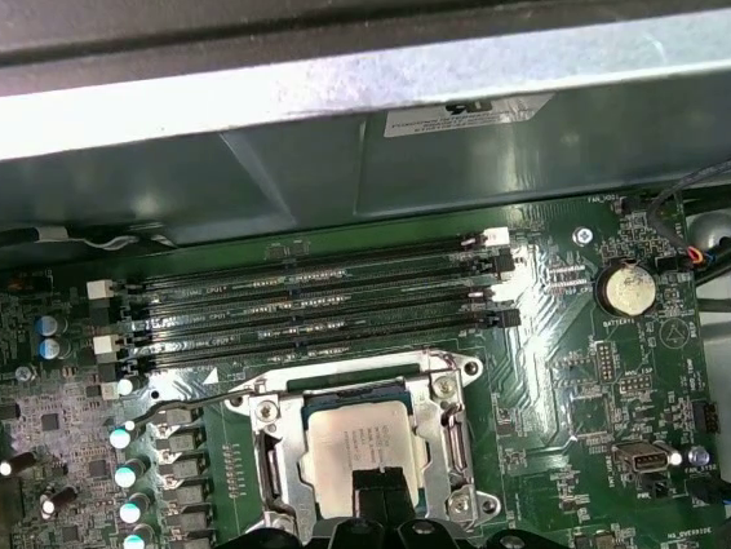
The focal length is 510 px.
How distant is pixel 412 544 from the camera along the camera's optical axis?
0.10 m

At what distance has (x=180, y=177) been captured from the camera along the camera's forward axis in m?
0.12

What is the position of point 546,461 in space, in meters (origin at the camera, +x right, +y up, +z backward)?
(0.073, -0.075, -0.205)

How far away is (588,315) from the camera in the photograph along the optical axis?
20.9 cm

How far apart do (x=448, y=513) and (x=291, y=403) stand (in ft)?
0.24

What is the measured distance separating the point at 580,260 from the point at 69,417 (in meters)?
0.21

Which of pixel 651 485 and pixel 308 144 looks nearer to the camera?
pixel 308 144

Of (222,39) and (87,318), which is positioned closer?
(222,39)

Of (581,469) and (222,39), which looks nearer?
(222,39)

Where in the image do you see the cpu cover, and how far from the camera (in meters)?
[271,454], 0.195 meters

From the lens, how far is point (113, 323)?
0.18 meters

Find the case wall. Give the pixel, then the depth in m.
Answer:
(264, 171), 0.121 m

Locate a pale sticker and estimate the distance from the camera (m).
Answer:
[469, 114], 0.098 m

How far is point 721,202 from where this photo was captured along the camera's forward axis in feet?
0.75

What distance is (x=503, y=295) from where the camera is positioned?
0.624 ft

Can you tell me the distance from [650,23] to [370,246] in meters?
0.15

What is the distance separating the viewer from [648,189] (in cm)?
19.9

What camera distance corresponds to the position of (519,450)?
20.5cm

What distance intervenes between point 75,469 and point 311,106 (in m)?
0.20

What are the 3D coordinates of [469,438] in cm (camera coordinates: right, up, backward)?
(4.1, -6.5, -20.1)
